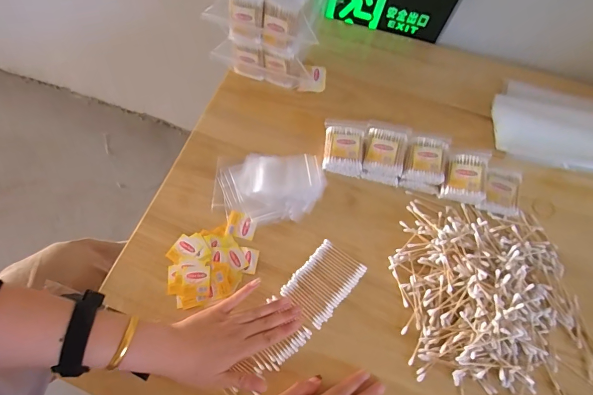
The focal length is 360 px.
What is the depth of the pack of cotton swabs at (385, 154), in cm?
56.3
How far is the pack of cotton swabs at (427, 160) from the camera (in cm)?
55.4
